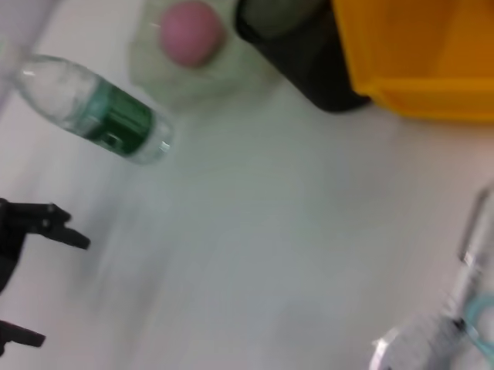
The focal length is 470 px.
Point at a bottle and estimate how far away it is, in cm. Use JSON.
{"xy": [100, 112], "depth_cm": 41.6}
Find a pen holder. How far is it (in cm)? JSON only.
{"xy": [301, 53], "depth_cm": 30.3}
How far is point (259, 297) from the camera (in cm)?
35.1
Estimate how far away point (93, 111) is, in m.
0.412
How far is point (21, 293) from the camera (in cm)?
55.6
